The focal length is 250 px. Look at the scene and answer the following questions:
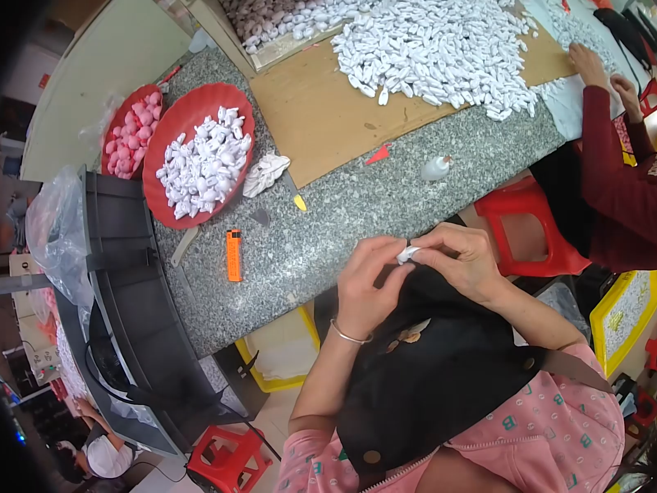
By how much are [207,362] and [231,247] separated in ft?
3.959

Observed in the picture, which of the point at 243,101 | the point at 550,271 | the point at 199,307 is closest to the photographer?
the point at 243,101

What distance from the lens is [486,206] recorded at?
87.5 cm

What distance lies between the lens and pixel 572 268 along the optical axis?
461 mm

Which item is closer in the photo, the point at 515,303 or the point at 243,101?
the point at 515,303

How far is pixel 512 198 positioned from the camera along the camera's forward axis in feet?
2.459

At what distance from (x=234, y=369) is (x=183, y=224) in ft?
3.289

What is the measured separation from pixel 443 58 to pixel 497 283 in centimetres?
33.1

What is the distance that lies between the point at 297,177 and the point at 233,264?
0.535 feet

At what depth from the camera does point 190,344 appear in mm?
413

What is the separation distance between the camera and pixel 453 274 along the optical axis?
0.811 feet

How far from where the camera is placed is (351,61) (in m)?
0.310

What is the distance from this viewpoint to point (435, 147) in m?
0.321

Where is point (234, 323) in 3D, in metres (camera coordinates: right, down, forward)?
(-0.162, 0.130, 0.395)

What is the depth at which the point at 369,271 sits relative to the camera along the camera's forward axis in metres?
0.264

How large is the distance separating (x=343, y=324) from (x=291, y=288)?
0.111 metres

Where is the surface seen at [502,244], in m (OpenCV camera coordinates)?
(0.700, -0.006, 0.849)

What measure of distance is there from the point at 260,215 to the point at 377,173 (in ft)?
0.601

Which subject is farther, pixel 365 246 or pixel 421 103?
pixel 421 103

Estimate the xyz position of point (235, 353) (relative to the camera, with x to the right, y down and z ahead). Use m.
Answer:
(-0.482, 0.533, 1.135)

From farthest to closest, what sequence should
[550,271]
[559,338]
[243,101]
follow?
[550,271]
[243,101]
[559,338]

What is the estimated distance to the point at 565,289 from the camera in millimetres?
690

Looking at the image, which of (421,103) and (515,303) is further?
(421,103)
